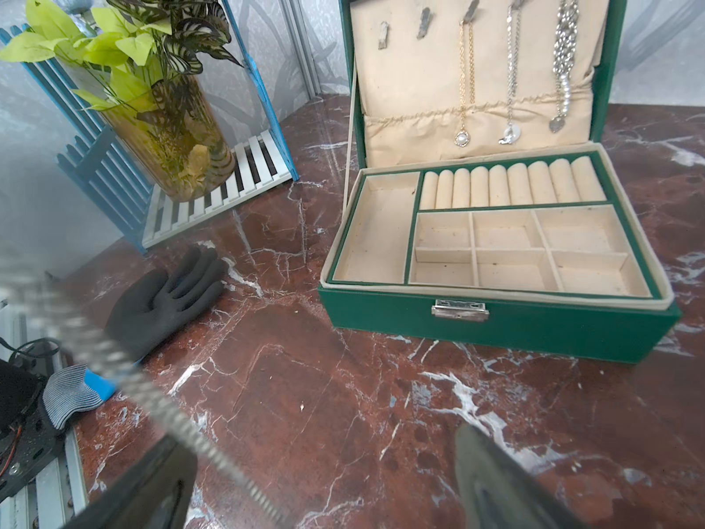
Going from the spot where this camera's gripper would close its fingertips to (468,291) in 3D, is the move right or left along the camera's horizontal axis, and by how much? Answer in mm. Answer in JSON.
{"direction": "right", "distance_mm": 90}

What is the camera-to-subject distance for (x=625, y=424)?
0.21 metres

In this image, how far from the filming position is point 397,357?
0.27m

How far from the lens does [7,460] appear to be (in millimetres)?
261

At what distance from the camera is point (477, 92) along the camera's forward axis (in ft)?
1.05

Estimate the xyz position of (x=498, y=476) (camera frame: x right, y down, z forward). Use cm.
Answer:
(3.5, 4.8, 7.5)

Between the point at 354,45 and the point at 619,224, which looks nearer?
the point at 619,224

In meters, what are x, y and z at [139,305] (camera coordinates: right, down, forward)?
(-0.276, 0.050, 0.358)

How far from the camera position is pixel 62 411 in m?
0.28

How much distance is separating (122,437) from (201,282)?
0.557 ft

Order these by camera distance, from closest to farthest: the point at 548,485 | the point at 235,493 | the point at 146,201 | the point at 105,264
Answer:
the point at 548,485
the point at 235,493
the point at 105,264
the point at 146,201

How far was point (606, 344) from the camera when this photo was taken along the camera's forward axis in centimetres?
21.9

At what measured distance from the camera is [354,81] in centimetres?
33.4

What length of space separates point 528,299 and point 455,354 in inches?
2.94

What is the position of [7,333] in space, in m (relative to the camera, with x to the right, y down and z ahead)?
(-0.553, 0.102, 0.422)

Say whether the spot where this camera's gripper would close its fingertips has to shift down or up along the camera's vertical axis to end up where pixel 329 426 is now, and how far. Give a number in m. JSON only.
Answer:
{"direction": "down", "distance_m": 0.072}

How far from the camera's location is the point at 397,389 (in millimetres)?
249

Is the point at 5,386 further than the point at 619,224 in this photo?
Yes

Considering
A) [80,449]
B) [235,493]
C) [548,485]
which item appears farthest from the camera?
[80,449]

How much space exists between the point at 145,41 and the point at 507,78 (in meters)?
0.41

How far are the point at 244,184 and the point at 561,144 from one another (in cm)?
44.1

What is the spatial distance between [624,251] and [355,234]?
0.668 feet

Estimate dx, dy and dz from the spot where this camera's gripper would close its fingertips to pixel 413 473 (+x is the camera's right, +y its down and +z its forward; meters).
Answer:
(0.049, 0.084, 0.116)

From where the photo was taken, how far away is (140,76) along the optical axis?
0.39m

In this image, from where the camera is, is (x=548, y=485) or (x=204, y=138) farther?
(x=204, y=138)

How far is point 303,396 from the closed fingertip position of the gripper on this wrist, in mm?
180

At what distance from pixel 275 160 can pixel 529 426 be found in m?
0.50
